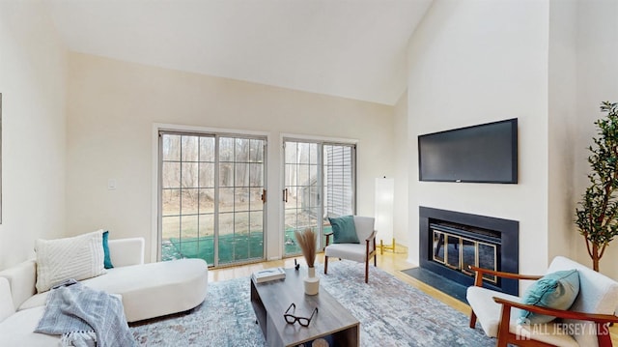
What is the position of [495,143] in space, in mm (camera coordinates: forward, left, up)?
(2746, -2031, 325)

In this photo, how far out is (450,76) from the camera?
3295 mm

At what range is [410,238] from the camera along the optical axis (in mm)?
3953

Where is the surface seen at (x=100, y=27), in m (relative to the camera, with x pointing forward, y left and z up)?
(2.90, 2.39, 1.67)

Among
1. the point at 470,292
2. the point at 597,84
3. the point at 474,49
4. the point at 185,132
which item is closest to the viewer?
the point at 470,292

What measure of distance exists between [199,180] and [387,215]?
3216 millimetres

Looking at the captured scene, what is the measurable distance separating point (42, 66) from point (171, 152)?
4.82 ft

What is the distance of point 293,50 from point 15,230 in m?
3.58

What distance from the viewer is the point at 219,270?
3.70 metres

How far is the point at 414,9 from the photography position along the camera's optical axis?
3.56 meters

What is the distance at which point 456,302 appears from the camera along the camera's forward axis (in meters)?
2.77

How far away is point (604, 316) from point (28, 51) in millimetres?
4857

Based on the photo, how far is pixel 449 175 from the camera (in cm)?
325

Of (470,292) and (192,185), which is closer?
(470,292)

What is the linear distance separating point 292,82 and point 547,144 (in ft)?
10.8

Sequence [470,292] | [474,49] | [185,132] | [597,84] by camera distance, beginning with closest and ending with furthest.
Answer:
[470,292] < [597,84] < [474,49] < [185,132]

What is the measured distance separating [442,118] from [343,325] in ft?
9.57

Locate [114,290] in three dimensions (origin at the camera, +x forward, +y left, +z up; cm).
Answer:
(221, 170, -102)

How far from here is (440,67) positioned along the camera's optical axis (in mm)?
3422

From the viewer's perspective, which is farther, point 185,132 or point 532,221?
point 185,132

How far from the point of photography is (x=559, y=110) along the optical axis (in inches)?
96.5

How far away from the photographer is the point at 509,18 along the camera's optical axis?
268cm

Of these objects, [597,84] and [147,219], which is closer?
[597,84]
